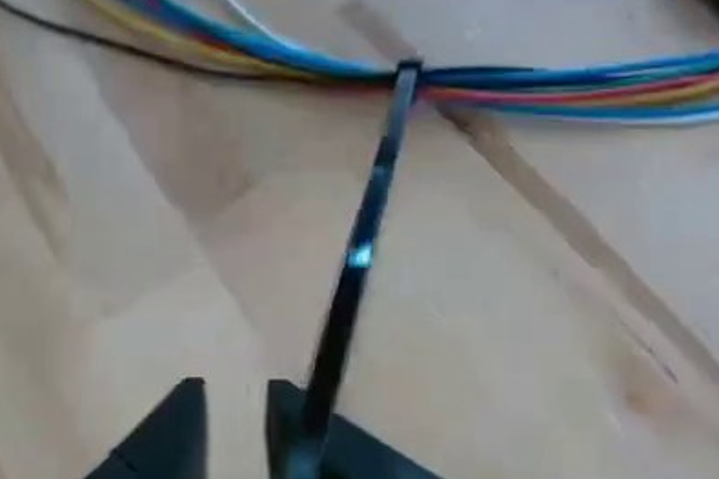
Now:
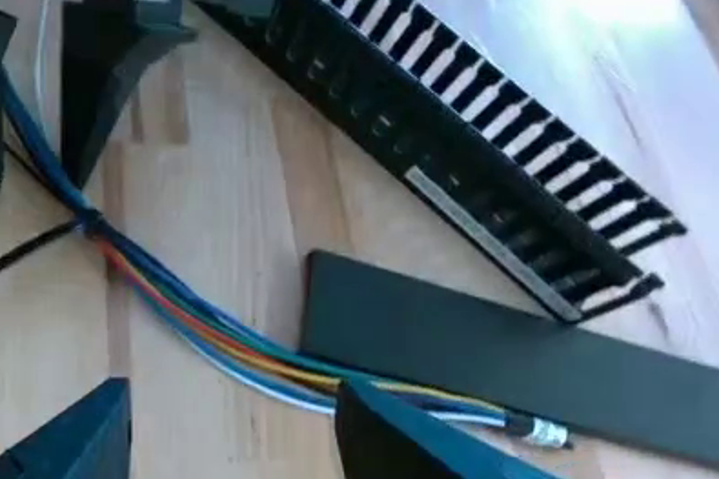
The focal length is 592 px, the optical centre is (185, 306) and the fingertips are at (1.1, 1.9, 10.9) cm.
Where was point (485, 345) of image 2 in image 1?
out of view
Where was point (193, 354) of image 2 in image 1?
[610, 128]
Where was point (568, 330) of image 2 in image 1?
out of view
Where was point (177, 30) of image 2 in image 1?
out of view
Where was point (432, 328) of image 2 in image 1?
out of view
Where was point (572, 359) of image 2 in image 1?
out of view
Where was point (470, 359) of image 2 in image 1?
out of view
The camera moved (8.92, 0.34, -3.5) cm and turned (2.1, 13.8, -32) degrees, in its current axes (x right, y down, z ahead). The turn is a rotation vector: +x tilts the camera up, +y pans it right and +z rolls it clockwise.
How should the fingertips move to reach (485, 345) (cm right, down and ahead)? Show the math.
Same point in image 1: out of view, so can't triangulate
Depth by eye ≈ 26.6 cm
Right of the camera = (x - centre x) × depth / focal length = (485 - 185) × 26.6 / 592 = 13.5 cm
Down from the camera = (y - centre y) × depth / focal length = (345 - 306) × 26.6 / 592 = 1.8 cm
Offset = (right, down, depth) - fingertips = (13.5, 1.8, 26.6) - (1.1, 1.9, 10.9) = (12.4, -0.1, 15.7) cm
Would closing now pinch that exact spot? no
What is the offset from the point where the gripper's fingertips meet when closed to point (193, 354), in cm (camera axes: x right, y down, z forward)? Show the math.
Same point in image 1: (610, 128)
Lens distortion: small
Corrected for the turn = (610, 128) rotated by (-2.1, -13.8, 32) degrees = (446, 354)
Parallax in x = 446 - 193 = 253 px
Pixels from centre = 446 - 185 = 261 px
Depth = (focal length × move right - pixels from centre × move ahead) / parallax = (592 × 8.92 - 261 × (-3.5)) / 253 = (5280.64 - (-913.5)) / 253 = 6194.14 / 253 = 24.5 cm
Right of the camera = (x - centre x) × depth / focal length = (193 - 185) × 24.5 / 592 = 0.3 cm
Down from the camera = (y - centre y) × depth / focal length = (354 - 306) × 24.5 / 592 = 2.0 cm
Offset = (right, down, depth) - fingertips = (0.3, 2.0, 24.5) - (1.1, 1.9, 10.9) = (-0.8, 0.1, 13.6) cm
Would closing now pinch that exact spot? no
